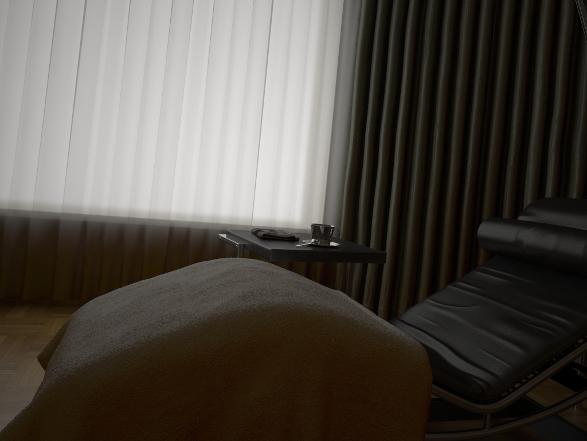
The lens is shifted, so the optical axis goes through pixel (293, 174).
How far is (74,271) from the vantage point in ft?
8.65

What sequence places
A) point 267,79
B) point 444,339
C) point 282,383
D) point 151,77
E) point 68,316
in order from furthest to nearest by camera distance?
point 267,79, point 151,77, point 68,316, point 444,339, point 282,383

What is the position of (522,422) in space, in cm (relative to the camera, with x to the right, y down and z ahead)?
(56, 60, 123)

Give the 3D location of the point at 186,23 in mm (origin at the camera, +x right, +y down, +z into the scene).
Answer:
(-583, -823, 2763)

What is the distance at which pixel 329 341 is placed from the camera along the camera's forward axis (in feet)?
3.48

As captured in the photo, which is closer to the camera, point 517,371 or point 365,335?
point 365,335

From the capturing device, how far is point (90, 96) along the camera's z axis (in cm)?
262

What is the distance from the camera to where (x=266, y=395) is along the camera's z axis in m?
1.00

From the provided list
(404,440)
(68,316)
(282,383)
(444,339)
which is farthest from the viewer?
(68,316)

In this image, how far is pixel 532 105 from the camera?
2.56 m

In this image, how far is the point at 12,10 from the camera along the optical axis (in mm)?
2518

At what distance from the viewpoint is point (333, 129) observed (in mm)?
3002

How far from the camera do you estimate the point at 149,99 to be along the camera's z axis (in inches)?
107

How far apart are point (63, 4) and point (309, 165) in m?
1.56

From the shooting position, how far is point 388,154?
2.83 m

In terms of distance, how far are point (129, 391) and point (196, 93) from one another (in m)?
2.05

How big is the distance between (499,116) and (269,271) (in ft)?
5.72

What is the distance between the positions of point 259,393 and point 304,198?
202 centimetres

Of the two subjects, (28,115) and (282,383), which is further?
(28,115)

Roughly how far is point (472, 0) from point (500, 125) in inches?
26.6

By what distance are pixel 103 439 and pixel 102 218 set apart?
1885 millimetres

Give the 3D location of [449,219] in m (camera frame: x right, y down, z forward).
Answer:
(0.82, 0.23, 2.67)

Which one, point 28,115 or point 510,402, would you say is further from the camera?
point 28,115
